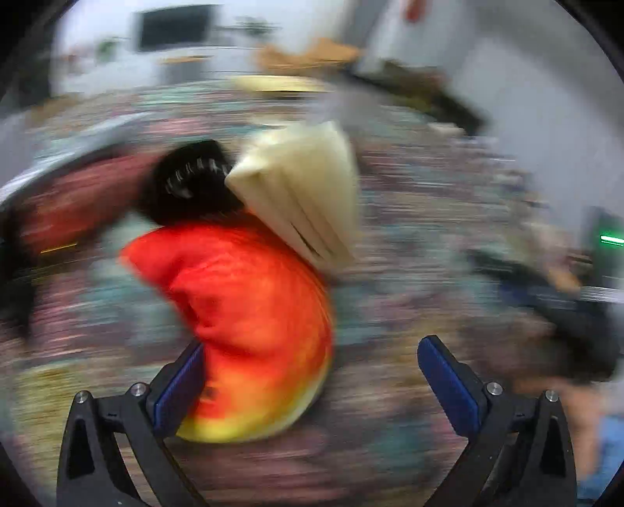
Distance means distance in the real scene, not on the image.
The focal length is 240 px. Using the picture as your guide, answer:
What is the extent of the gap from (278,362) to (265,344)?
0.010 m

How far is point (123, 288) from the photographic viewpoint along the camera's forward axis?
12.6 cm

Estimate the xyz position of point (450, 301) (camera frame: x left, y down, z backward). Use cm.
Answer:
(-14.0, 3.5, -21.9)

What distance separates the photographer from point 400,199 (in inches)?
11.70

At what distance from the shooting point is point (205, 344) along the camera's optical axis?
0.098 metres

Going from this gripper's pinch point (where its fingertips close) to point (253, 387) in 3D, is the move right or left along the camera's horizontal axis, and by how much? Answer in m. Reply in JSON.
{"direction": "left", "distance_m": 0.026}

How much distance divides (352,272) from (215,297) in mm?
126

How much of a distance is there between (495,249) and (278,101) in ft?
1.617

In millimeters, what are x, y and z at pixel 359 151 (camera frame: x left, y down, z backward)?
(-70, -184, -343)

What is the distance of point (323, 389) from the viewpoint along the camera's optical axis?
138mm

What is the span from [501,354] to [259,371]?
0.270m

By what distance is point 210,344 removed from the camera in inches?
3.82

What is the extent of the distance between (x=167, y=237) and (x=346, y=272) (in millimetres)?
138

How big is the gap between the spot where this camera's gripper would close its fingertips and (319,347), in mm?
14

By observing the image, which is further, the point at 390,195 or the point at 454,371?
the point at 390,195

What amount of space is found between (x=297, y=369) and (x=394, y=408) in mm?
90

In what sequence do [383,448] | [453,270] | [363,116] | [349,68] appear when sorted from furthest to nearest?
1. [349,68]
2. [363,116]
3. [453,270]
4. [383,448]

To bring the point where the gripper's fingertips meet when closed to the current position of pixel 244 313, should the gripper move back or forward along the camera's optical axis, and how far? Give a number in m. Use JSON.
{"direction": "back", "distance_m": 0.032}

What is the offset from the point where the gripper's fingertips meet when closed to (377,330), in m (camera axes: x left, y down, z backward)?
(-0.047, 0.013, -0.044)

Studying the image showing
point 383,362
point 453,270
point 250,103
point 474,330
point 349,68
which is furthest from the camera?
point 349,68

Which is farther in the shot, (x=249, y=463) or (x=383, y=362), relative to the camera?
(x=383, y=362)

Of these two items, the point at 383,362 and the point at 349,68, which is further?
the point at 349,68

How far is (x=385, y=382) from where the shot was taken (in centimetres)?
15.2

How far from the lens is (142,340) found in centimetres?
11.6

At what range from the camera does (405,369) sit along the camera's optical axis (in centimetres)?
16.2

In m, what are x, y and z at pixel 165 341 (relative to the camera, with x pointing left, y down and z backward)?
(0.092, 0.045, -0.121)

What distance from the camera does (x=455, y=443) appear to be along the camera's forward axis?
13.2cm
